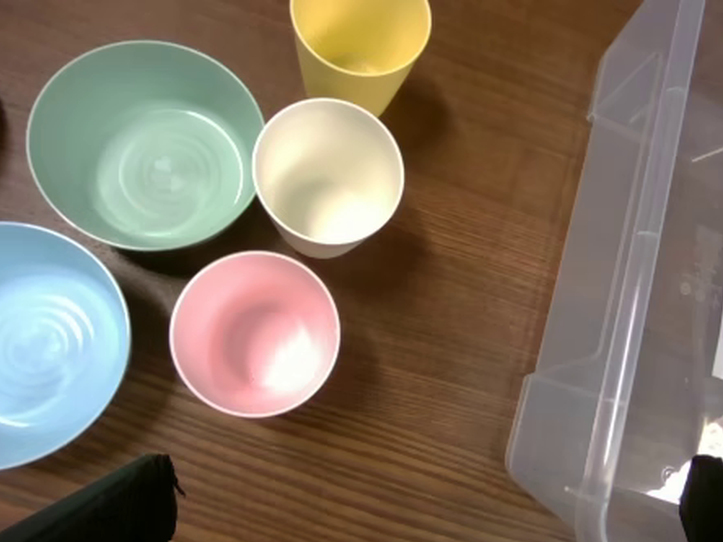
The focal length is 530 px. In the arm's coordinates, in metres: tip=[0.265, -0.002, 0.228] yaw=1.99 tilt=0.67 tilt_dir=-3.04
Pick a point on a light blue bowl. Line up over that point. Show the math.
Light blue bowl: pixel (20, 331)
Going straight down, the gripper lands at: (335, 415)
Error right in the picture ≈ -0.176 m
Error up in the picture ≈ 0.047 m
Picture right, in the arm's axes = (cos(yaw), sin(yaw)) = (cos(1.99), sin(1.99)) = (-0.407, 0.913)
Picture up, in the arm's axes = (-sin(yaw), cos(yaw)) = (-0.913, -0.407)
Move = error right × picture right + error up × picture up = -0.176 × (-0.407, 0.913) + 0.047 × (-0.913, -0.407) = (0.029, -0.180) m
Target = tip + move = (0.265, -0.002) + (0.029, -0.180) = (0.294, -0.182) m
Length of the move = √(0.029² + (-0.180)²) = 0.182 m
Lined up before the move (within 0.02 m)? 0.182 ≥ 0.02, so no
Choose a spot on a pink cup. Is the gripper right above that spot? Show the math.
Pink cup: pixel (256, 326)
Going straight down, the gripper lands at: (335, 415)
Error right in the picture ≈ -0.049 m
Error up in the picture ≈ 0.054 m
Picture right, in the arm's axes = (cos(yaw), sin(yaw)) = (cos(1.99), sin(1.99)) = (-0.407, 0.913)
Picture up, in the arm's axes = (-sin(yaw), cos(yaw)) = (-0.913, -0.407)
Move = error right × picture right + error up × picture up = -0.049 × (-0.407, 0.913) + 0.054 × (-0.913, -0.407) = (-0.029, -0.067) m
Target = tip + move = (0.265, -0.002) + (-0.029, -0.067) = (0.236, -0.069) m
Length of the move = √((-0.029)² + (-0.067)²) = 0.073 m
Lined up (within 0.02 m)? 0.073 ≥ 0.02, so no
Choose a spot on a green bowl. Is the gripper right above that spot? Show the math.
Green bowl: pixel (147, 122)
Going straight down, the gripper lands at: (335, 415)
Error right in the picture ≈ -0.122 m
Error up in the picture ≈ 0.178 m
Picture right, in the arm's axes = (cos(yaw), sin(yaw)) = (cos(1.99), sin(1.99)) = (-0.407, 0.913)
Picture up, in the arm's axes = (-sin(yaw), cos(yaw)) = (-0.913, -0.407)
Move = error right × picture right + error up × picture up = -0.122 × (-0.407, 0.913) + 0.178 × (-0.913, -0.407) = (-0.113, -0.184) m
Target = tip + move = (0.265, -0.002) + (-0.113, -0.184) = (0.152, -0.186) m
Length of the move = √((-0.113)² + (-0.184)²) = 0.216 m
Lined up (within 0.02 m)? 0.216 ≥ 0.02, so no
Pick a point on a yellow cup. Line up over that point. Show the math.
Yellow cup: pixel (360, 38)
Going straight down, the gripper lands at: (335, 415)
Error right in the picture ≈ 0.005 m
Error up in the picture ≈ 0.245 m
Picture right, in the arm's axes = (cos(yaw), sin(yaw)) = (cos(1.99), sin(1.99)) = (-0.407, 0.913)
Picture up, in the arm's axes = (-sin(yaw), cos(yaw)) = (-0.913, -0.407)
Move = error right × picture right + error up × picture up = 0.005 × (-0.407, 0.913) + 0.245 × (-0.913, -0.407) = (-0.226, -0.095) m
Target = tip + move = (0.265, -0.002) + (-0.226, -0.095) = (0.039, -0.097) m
Length of the move = √((-0.226)² + (-0.095)²) = 0.245 m
Lined up before the move (within 0.02 m)? 0.245 ≥ 0.02, so no
